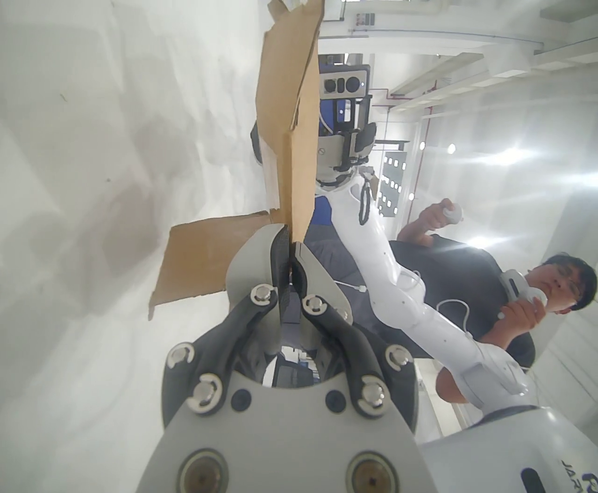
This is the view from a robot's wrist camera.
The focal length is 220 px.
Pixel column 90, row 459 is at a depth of 12.0 centimeters.
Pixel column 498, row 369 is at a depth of 44.9 centimeters.
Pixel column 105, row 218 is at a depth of 13.6 centimeters.
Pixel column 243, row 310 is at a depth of 8.4 centimeters.
